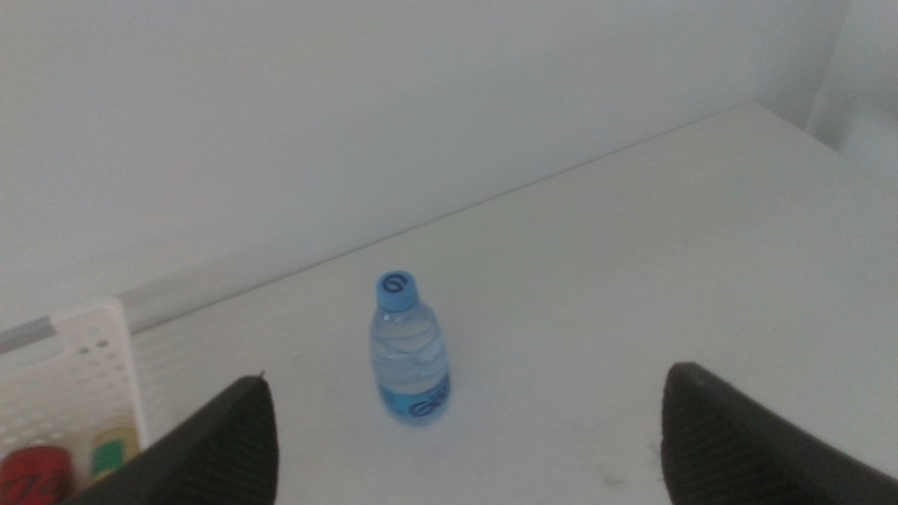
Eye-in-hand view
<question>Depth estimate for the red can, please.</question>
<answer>From the viewpoint of this photo, the red can is 516 millimetres away.</answer>
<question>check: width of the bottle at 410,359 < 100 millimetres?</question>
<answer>yes</answer>
